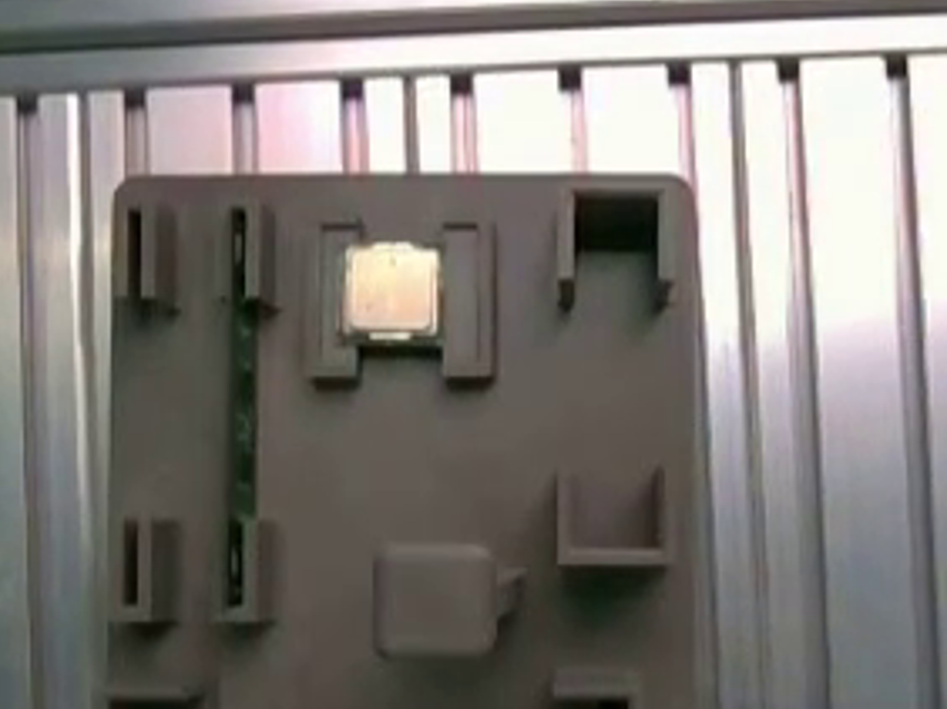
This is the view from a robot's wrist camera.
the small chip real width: 0.03 metres
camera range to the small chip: 0.46 metres
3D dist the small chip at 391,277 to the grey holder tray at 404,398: 0.04 metres
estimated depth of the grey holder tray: 0.47 metres
